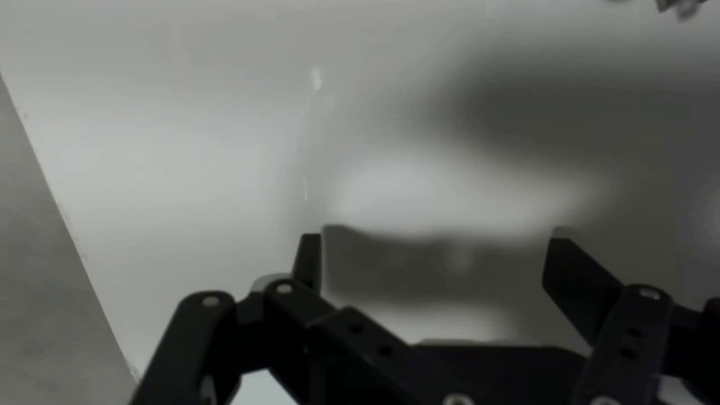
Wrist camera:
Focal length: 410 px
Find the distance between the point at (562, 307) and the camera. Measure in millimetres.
148 millimetres
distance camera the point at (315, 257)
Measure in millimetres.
138 millimetres
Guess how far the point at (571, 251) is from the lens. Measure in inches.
5.6 inches
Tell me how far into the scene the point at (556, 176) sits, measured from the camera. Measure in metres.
0.168 metres
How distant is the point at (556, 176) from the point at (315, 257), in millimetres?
104 millimetres
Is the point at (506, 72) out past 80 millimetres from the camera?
yes
